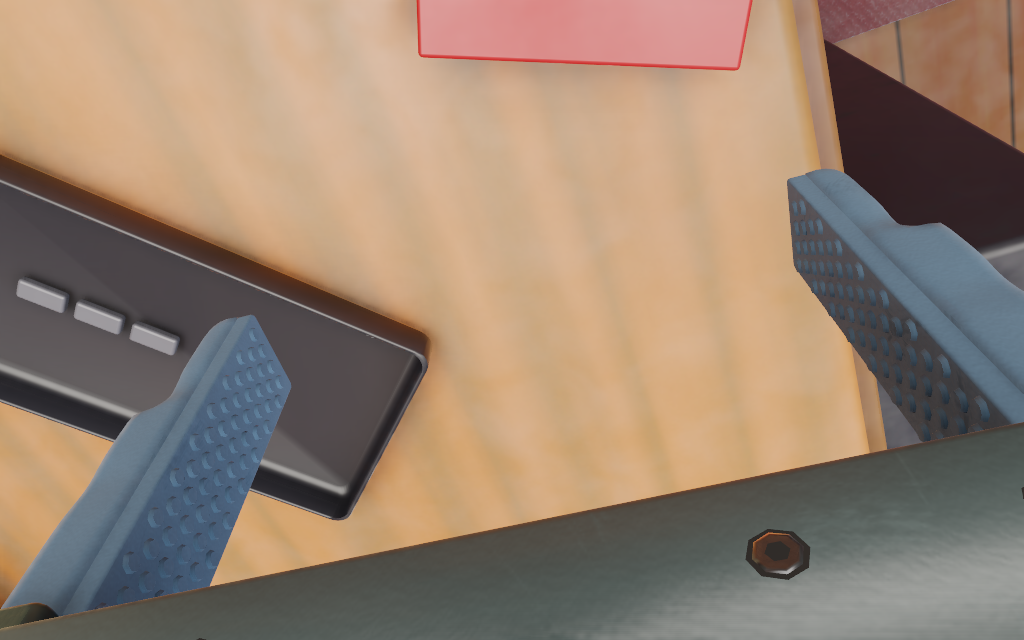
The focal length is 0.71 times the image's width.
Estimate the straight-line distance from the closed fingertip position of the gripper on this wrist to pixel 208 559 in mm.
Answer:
76

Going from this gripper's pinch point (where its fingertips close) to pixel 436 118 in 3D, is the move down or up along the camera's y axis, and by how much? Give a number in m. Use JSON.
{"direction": "up", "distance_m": 0.088}

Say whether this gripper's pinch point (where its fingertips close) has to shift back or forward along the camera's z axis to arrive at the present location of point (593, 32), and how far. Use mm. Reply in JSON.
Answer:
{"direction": "forward", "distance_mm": 136}

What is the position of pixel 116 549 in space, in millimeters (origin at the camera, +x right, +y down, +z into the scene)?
(-54, 32, 101)

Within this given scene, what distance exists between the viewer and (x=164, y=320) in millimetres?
403

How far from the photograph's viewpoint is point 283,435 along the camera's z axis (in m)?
0.443

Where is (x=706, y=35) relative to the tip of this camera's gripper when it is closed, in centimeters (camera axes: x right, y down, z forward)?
(7.5, -10.5, 13.5)

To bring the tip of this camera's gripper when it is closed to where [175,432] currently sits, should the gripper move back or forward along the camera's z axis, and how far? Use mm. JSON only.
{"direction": "back", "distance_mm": 30}

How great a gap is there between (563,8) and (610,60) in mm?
27

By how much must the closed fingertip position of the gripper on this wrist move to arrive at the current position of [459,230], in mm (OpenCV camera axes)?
(-28, -39, 220)

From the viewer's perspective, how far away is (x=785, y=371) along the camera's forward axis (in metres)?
0.411

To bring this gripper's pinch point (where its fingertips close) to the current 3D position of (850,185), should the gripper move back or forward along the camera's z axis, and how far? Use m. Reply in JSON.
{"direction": "back", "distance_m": 0.023}

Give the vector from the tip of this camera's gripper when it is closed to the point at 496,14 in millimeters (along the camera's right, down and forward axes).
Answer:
(-8, -113, 134)

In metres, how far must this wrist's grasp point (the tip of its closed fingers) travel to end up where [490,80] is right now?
0.208

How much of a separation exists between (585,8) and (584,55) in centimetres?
1.7

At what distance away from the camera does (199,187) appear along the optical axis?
36.5 centimetres

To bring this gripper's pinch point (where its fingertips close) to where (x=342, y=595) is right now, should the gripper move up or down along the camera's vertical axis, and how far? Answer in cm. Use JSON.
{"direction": "down", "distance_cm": 3.1}

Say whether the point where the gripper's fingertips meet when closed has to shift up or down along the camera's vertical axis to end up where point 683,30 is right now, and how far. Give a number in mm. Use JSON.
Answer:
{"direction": "up", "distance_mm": 107}

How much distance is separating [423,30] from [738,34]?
12.4 cm

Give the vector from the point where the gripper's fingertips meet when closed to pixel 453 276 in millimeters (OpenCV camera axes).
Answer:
(-32, -17, 234)
